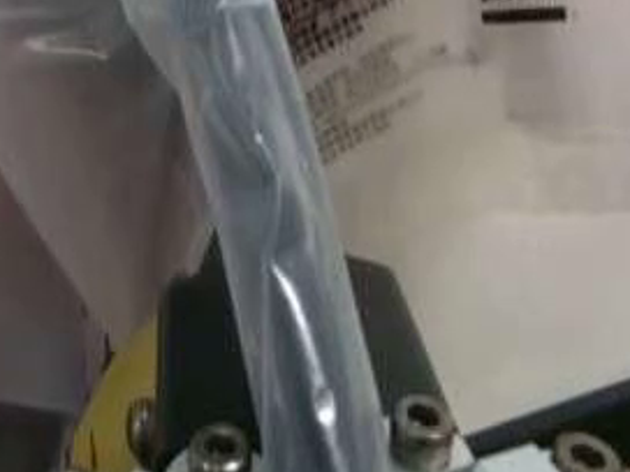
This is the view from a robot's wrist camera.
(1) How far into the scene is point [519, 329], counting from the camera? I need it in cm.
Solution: 45.3cm
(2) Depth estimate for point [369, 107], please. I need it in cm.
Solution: 38.1cm
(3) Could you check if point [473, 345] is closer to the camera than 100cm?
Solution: yes
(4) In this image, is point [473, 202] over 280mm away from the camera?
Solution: yes
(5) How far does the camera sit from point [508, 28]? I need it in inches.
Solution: 13.0in
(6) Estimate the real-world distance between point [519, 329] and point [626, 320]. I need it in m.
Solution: 0.054m
